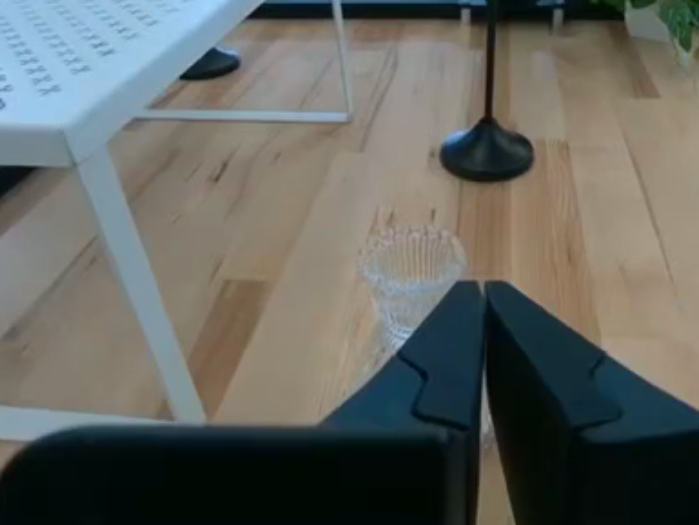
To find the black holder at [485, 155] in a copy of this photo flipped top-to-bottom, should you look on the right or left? right
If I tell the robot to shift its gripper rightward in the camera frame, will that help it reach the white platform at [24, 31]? no
